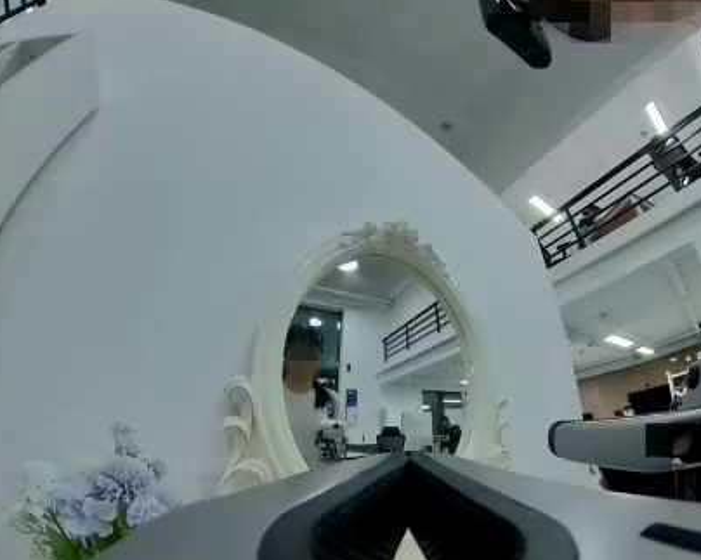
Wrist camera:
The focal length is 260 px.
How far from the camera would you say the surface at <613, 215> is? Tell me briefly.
Close to 225.9 cm.
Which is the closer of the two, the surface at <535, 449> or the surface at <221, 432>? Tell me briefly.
I'd say the surface at <221, 432>.
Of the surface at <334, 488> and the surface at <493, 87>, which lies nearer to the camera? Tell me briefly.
The surface at <334, 488>, I think.
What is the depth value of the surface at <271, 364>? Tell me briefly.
Close to 42.9 cm.
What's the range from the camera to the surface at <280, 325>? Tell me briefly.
47.6 cm.
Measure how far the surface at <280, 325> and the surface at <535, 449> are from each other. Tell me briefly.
It's about 74.5 cm.
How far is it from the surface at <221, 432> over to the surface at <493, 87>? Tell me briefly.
~482.0 cm
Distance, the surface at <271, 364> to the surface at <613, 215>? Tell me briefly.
Around 392.9 cm.
